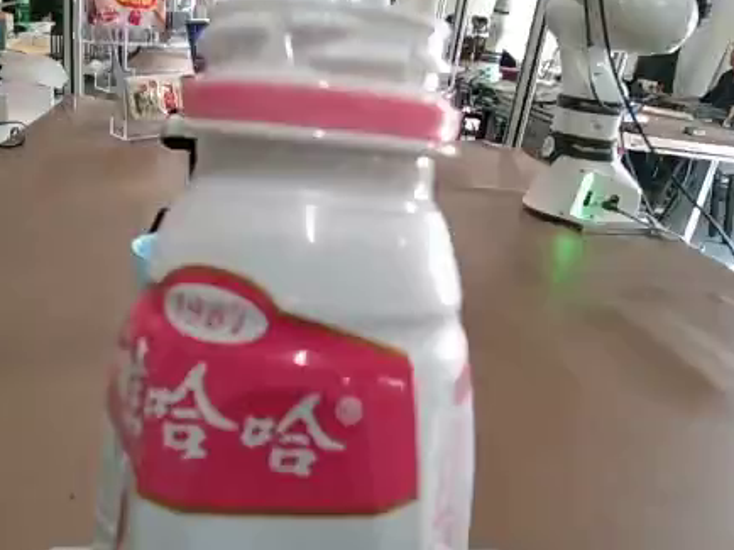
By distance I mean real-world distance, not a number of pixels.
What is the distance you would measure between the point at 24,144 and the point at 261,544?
3.996ft

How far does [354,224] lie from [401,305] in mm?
12

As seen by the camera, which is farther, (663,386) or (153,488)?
(663,386)

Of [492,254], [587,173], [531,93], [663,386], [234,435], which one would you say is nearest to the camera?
[234,435]

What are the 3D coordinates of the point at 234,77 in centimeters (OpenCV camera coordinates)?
(-1.6, -2.4, 8.0)

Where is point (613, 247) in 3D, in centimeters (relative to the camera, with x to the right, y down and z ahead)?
(38.6, -4.2, 106.3)

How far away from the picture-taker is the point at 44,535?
0.35m

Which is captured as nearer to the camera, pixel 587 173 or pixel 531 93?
pixel 587 173

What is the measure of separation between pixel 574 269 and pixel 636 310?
0.425 ft

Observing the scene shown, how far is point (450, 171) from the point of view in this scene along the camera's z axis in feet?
4.68

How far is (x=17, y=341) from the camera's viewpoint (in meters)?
0.52

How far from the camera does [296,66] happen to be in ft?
0.27

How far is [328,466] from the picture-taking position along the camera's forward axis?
0.08 metres

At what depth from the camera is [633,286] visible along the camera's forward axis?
0.90 m

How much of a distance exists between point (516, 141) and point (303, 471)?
181.9 centimetres

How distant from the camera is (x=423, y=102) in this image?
8.3 centimetres

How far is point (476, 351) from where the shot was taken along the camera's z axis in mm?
646

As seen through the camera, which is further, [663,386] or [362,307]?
[663,386]

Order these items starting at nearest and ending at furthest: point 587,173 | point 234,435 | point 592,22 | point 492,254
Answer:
point 234,435, point 492,254, point 592,22, point 587,173

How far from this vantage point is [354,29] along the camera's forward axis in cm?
8.2

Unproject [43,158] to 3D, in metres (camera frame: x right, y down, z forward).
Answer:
(-0.534, -0.193, 1.049)

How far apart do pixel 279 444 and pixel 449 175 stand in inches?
52.83

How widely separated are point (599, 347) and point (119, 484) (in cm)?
67.8
